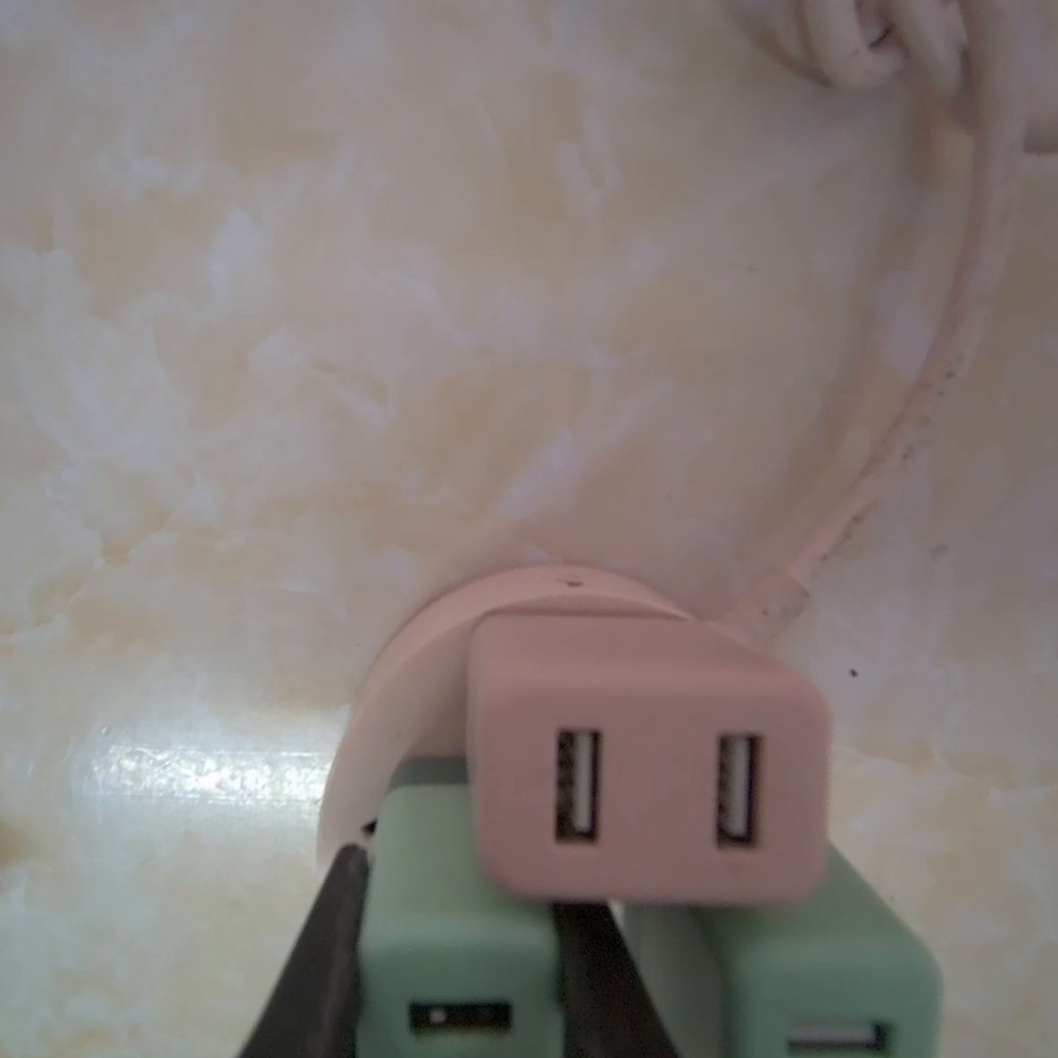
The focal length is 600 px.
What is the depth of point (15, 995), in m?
0.15
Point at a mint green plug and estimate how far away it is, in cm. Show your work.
Position in the image: (454, 946)
Edge pixels: (363, 915), (551, 915)
Span in the image = 551 - 363 = 188 px
True span ~ 2.4 cm
Distance from the camera = focal length * true span / span in the image = 600 * 2.4 / 188 = 7.7 cm
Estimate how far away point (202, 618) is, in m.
0.14
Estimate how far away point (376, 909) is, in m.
0.08
